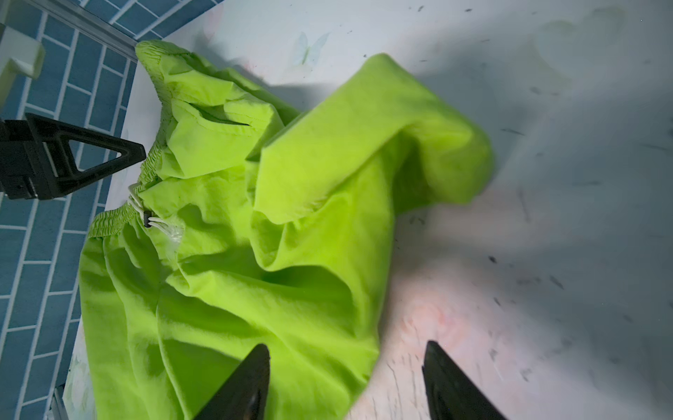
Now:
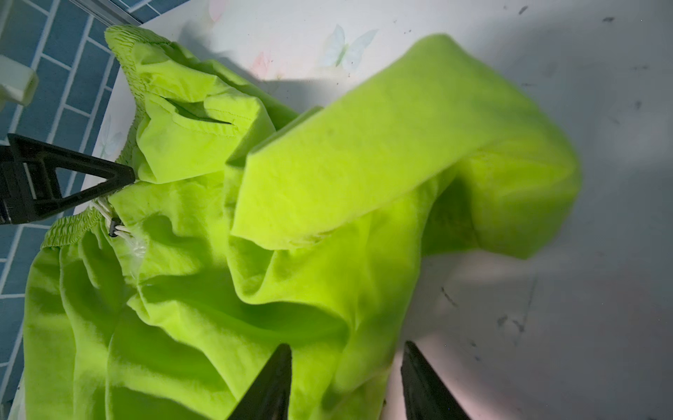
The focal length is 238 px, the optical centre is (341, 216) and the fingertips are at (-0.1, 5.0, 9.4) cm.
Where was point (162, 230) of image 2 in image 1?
[194, 218]
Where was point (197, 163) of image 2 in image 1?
[221, 160]
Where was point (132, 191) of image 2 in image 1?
[164, 187]
